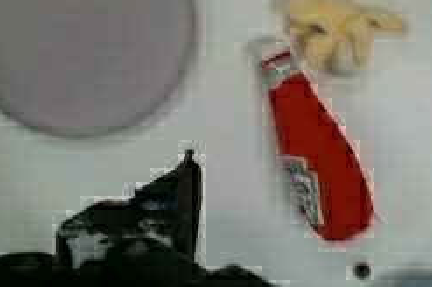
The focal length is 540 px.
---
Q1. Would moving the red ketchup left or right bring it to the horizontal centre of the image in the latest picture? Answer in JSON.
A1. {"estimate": "left"}

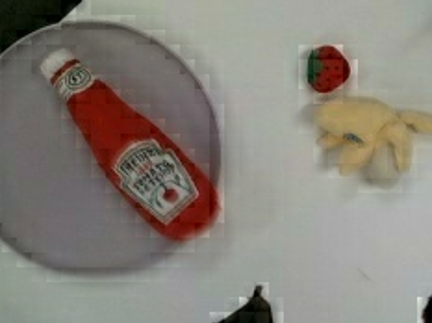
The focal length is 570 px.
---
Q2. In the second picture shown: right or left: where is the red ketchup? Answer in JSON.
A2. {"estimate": "left"}

